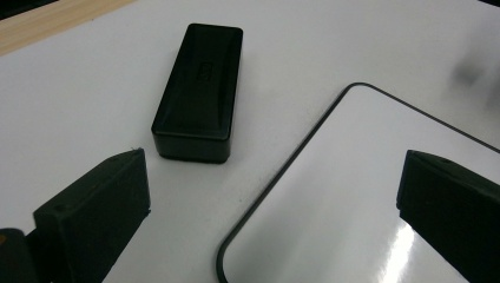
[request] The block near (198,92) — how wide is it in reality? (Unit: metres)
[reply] Somewhere near 0.048 m.
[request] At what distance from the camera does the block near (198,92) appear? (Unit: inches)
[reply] Estimated at 7.0 in.
